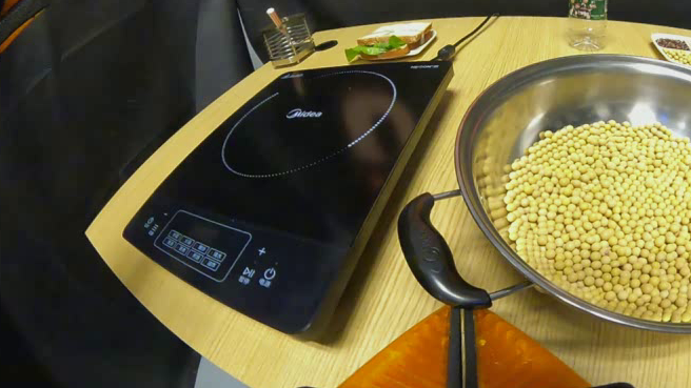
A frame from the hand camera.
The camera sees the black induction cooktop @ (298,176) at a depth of 27.7 cm.
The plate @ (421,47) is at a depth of 49.8 cm.
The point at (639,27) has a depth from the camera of 38.5 cm.
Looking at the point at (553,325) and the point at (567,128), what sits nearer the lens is the point at (553,325).
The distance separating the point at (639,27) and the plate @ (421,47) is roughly 44.9 cm.
